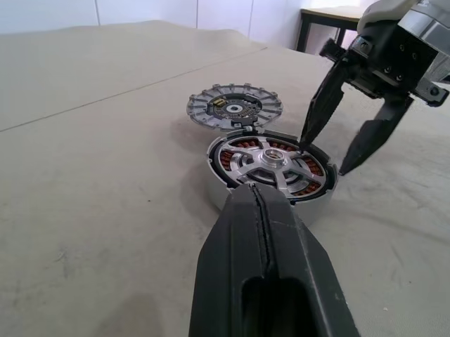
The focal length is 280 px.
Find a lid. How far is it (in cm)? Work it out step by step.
Pixel: (232, 107)
Edge pixels: (187, 107), (282, 107)
Size in the image = 282 - 187 = 95 px
Real size: about 9.0 cm
Depth = focal length * real size / size in the image = 280 * 9.0 / 95 = 26.5 cm
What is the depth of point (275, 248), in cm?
6.2
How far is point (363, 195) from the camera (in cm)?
21.1
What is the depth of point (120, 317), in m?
0.124
